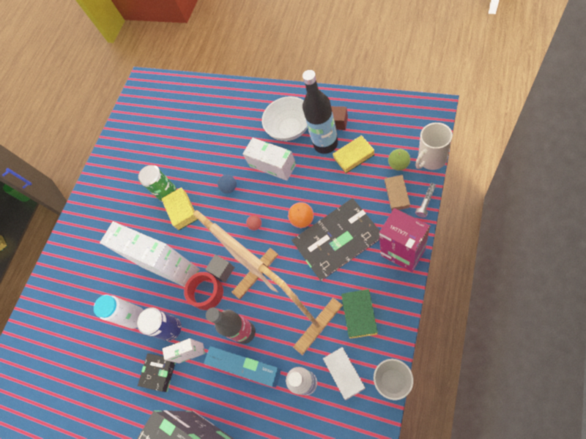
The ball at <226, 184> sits 1.29 meters from the camera.
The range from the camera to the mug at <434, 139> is 1.23 meters.
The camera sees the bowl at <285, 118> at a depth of 1.40 meters.
